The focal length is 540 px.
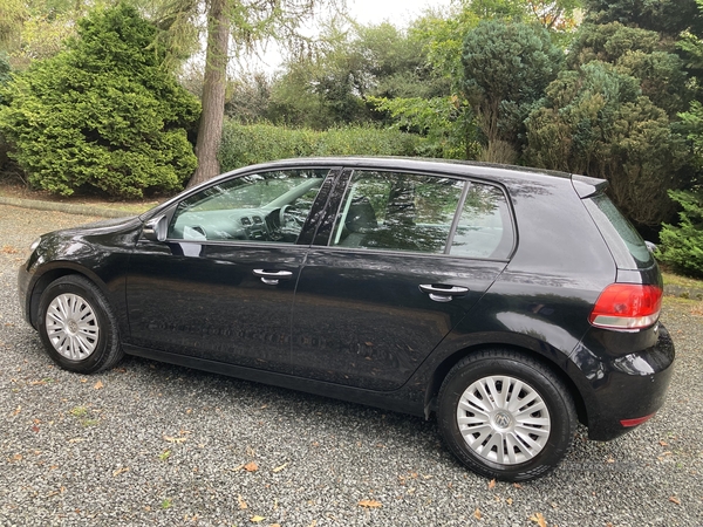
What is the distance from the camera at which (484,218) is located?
2.91 m

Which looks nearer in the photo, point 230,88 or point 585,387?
point 585,387

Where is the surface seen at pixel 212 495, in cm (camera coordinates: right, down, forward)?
(-66, 111, 258)

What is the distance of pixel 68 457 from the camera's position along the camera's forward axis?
2812mm

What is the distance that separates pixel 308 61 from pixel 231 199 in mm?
9200

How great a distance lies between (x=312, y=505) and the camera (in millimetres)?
2555

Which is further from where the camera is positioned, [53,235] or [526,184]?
[53,235]

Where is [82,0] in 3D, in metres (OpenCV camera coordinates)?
(-6.41, -6.27, 12.88)

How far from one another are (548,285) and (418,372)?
0.82 metres

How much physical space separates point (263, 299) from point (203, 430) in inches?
32.8

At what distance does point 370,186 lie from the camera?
3.19 m

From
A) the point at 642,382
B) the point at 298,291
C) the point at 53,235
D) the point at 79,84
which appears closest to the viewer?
the point at 642,382

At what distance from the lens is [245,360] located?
10.9 ft

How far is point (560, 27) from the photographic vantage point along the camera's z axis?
1480 cm

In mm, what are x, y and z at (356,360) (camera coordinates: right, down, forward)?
(30, 543, 3035)

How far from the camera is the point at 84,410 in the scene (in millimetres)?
3293

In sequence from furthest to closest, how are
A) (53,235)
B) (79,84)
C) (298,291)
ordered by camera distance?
1. (79,84)
2. (53,235)
3. (298,291)

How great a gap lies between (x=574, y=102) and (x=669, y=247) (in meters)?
2.42

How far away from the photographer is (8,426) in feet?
10.1

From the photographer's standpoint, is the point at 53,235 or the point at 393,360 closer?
the point at 393,360

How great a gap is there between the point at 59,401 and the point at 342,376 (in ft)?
5.98

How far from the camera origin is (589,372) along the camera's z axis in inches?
103

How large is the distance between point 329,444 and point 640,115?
21.8ft
